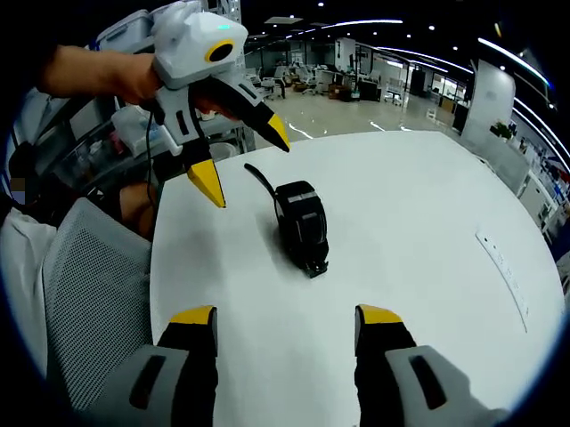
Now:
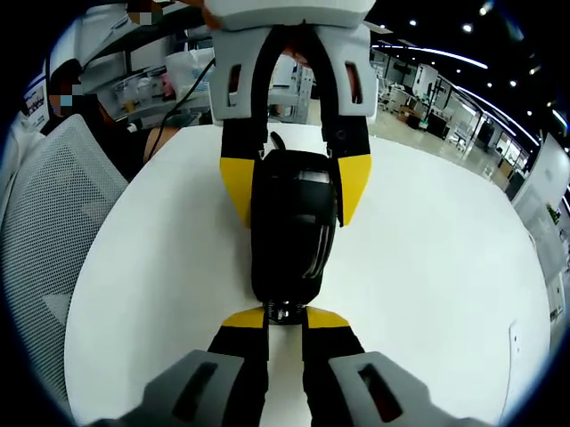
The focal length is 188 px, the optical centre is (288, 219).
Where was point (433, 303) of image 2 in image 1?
[398, 235]
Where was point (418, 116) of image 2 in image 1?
[348, 88]
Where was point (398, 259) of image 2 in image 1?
[364, 218]
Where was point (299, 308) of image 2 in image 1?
[323, 259]
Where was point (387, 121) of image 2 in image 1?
[321, 104]
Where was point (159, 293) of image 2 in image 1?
[236, 296]
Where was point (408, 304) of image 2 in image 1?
[381, 240]
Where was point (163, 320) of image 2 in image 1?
[248, 310]
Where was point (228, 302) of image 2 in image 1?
[282, 278]
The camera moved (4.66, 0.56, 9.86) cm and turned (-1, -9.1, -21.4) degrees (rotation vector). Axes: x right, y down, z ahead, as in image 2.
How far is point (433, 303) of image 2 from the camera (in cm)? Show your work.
In image 1: (398, 235)
Lens distortion: too large to triangulate
Estimated depth ~ 12.8 cm
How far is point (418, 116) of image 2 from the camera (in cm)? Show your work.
In image 1: (348, 88)
Lens distortion: too large to triangulate
Estimated depth ~ 318.9 cm
